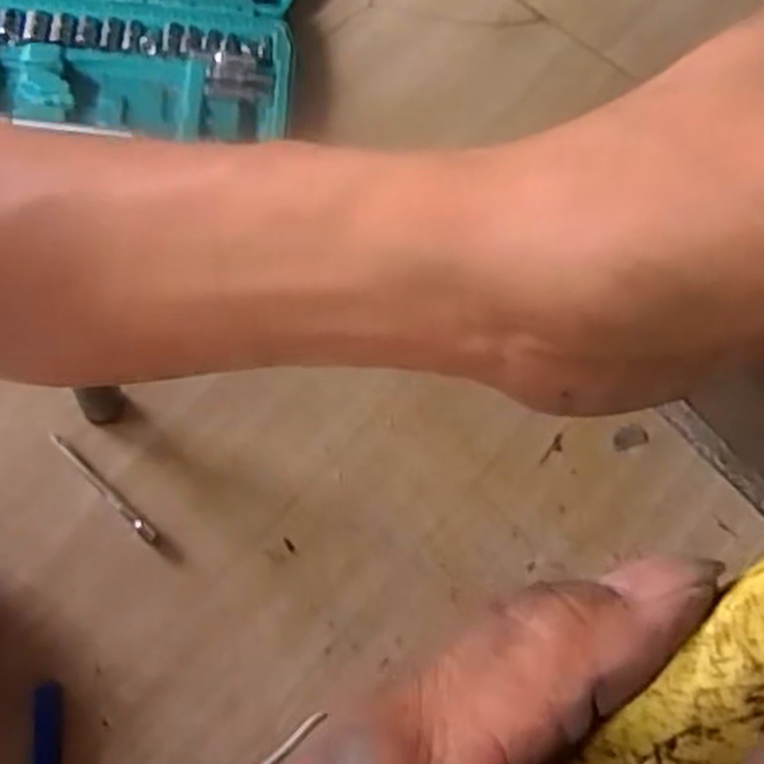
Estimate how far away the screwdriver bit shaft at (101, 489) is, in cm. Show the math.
Endpoints: (50, 435), (161, 546)
True span ≈ 10.2 cm
Span in the image = √((161 − 50)² + (546 − 435)²) = 157 px
Focal length ≈ 920 px
Depth = focal length × true span / span in the image = 920 × 10.2 / 157 = 59.8 cm
